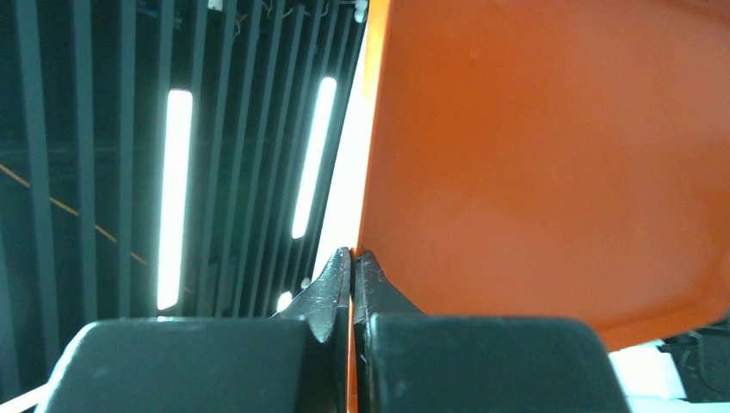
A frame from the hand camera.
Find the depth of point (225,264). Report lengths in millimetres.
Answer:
2312
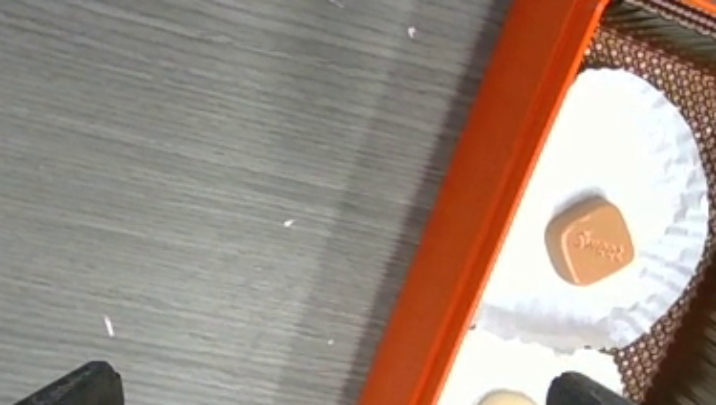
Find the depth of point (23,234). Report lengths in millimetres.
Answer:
262
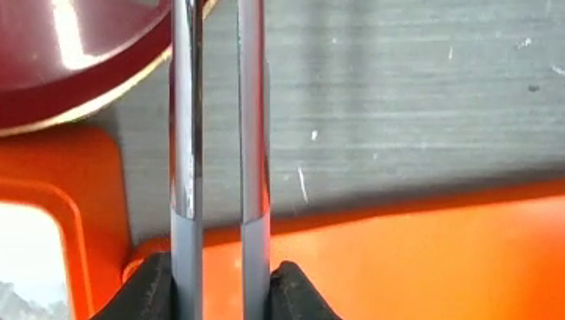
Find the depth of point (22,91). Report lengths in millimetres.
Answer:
282
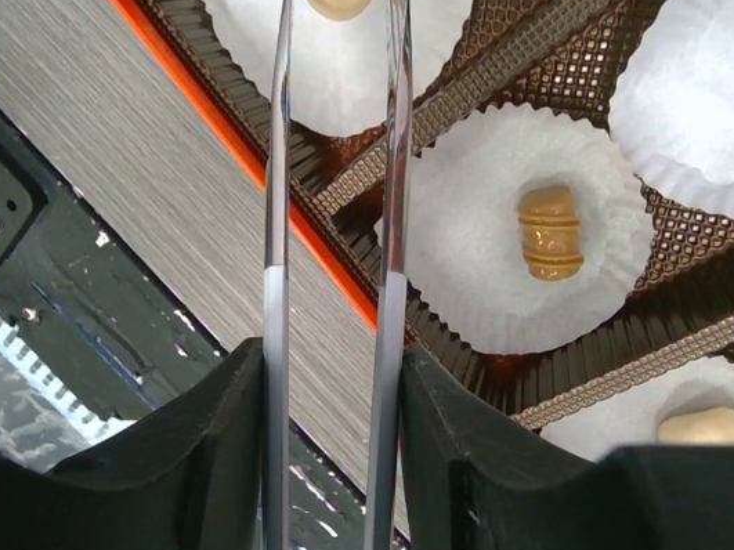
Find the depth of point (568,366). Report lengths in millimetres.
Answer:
215
